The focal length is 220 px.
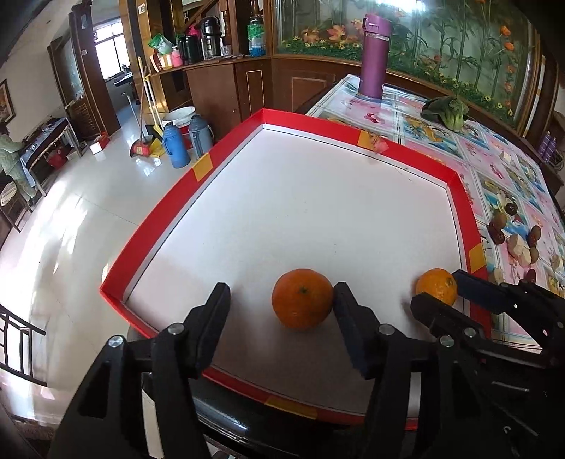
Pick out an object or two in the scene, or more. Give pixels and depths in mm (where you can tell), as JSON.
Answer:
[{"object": "purple flask", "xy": [374, 56]}, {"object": "shallow tray", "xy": [148, 226], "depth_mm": 139}, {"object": "long table", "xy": [441, 148], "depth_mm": 284}, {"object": "green leafy vegetable", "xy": [447, 112], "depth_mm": 322}]

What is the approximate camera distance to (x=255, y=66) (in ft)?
3.566

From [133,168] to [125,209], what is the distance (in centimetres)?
57.2

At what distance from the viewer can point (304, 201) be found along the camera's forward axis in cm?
18.4

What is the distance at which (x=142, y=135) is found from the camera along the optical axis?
1.709 meters

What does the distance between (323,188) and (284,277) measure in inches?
4.43

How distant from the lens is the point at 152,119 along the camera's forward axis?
5.246 ft

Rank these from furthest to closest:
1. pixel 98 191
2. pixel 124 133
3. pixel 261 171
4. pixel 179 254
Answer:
pixel 124 133
pixel 98 191
pixel 261 171
pixel 179 254

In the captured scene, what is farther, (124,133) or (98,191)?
(124,133)

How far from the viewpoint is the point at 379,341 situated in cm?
7.0

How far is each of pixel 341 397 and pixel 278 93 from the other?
1569 mm

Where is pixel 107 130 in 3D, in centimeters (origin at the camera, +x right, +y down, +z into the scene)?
(-262.6, -155.1, 224.2)

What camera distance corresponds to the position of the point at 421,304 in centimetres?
10.5

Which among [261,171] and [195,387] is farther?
[261,171]

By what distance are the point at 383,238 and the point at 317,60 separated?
131.7cm

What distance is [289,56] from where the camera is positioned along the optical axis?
1019 millimetres

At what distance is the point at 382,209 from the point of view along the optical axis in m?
0.184

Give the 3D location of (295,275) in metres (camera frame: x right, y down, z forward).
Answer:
(0.008, 0.022, 0.112)
